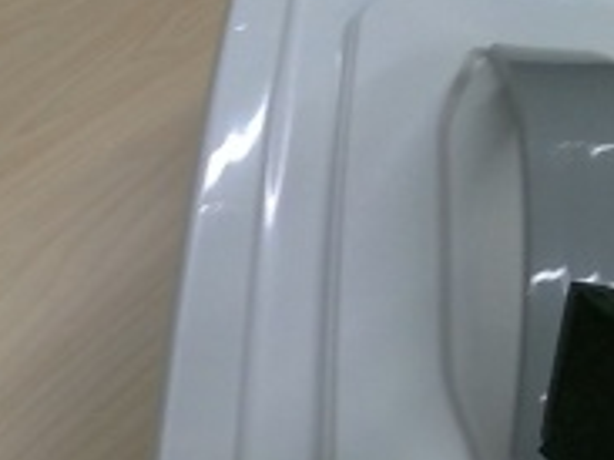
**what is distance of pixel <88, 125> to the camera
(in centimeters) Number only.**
34.7

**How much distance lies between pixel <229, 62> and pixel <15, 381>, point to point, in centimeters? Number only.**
16.2

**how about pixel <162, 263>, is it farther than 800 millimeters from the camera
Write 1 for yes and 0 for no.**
0

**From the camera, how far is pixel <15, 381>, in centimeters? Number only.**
27.9

